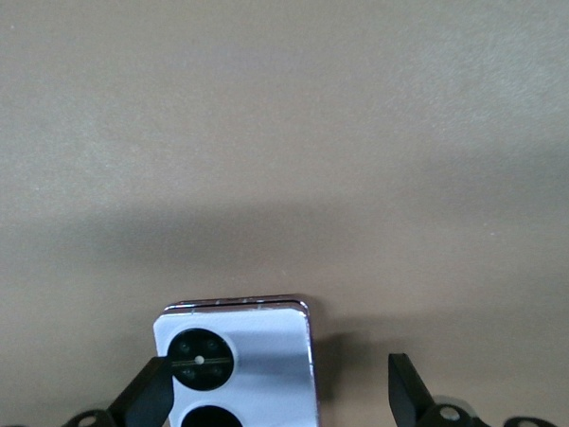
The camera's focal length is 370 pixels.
Left/right offset of the phone at 239,352 with respect to the end effector? No need to be exact.
left: 19 mm

The phone at 239,352 relative to the end effector axis, up/down, as seen from the wrist camera? No need to be exact.
up: 3 mm

